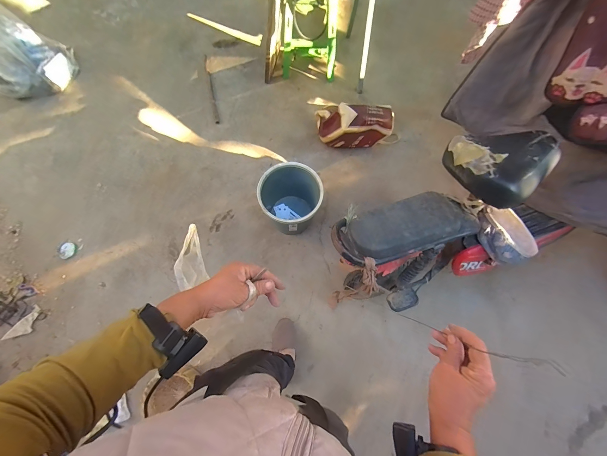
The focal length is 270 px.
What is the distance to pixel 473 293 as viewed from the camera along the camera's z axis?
127.7 cm

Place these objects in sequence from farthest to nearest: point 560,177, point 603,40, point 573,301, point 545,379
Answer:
point 573,301, point 545,379, point 560,177, point 603,40

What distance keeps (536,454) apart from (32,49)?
10.150 feet

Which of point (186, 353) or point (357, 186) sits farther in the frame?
point (357, 186)

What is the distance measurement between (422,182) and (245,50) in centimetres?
144.8

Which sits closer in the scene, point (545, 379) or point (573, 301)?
point (545, 379)

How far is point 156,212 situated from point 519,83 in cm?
167.0

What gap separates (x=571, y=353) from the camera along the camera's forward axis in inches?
45.64

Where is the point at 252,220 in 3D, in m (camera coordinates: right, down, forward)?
(-0.253, -0.038, 1.343)

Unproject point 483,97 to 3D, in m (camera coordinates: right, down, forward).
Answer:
(0.718, -0.520, 1.069)

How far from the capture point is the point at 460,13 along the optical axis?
172.4cm

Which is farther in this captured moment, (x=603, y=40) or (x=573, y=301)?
(x=573, y=301)

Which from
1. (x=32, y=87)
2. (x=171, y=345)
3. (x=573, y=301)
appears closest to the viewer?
(x=171, y=345)

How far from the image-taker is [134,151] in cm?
149.0

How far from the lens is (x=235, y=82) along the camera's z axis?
5.441 feet

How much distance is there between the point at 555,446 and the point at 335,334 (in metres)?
0.985

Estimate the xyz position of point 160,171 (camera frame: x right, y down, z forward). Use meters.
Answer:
(-0.770, -0.307, 1.450)

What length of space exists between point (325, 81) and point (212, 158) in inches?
33.77

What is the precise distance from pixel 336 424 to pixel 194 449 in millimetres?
607

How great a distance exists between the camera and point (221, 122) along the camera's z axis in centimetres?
154.3

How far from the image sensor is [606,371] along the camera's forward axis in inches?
47.11

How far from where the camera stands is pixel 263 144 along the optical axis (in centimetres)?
149.7

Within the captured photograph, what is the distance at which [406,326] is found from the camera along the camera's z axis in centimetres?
117.2
